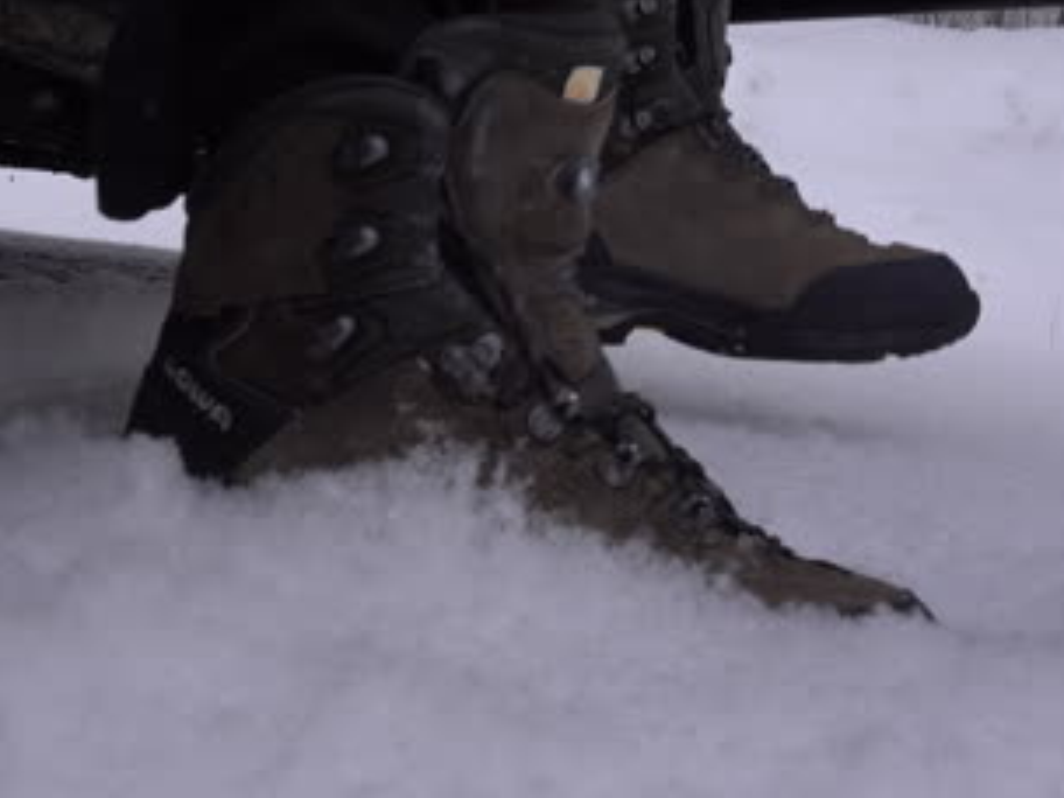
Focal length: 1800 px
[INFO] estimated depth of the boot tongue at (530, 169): 0.599 meters
